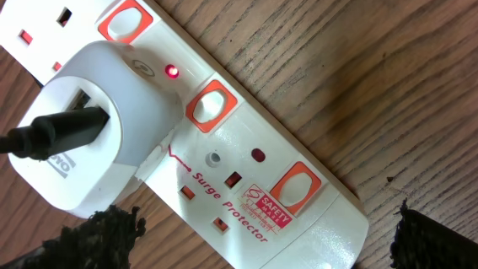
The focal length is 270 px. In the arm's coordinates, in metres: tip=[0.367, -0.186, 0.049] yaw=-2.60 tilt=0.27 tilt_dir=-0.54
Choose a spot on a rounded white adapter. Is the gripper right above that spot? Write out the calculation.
Rounded white adapter: pixel (81, 179)
Where the gripper would land: (276, 186)
Offset right in the picture ≈ -0.069 m
Offset up in the picture ≈ 0.012 m
Picture right, in the arm's axes = (cos(yaw), sin(yaw)) = (cos(-2.60), sin(-2.60)) = (-0.857, -0.516)
Picture up, in the arm's axes = (-sin(yaw), cos(yaw)) = (0.516, -0.857)
Move = offset right × picture right + offset up × picture up = -0.069 × (-0.857, -0.516) + 0.012 × (0.516, -0.857) = (0.065, 0.025) m
Goal = tip + move = (0.367, -0.186) + (0.065, 0.025) = (0.432, -0.161) m
Length of the move = √(0.065² + 0.025²) = 0.070 m
Lined up (within 0.02 m)? 0.070 ≥ 0.02, so no
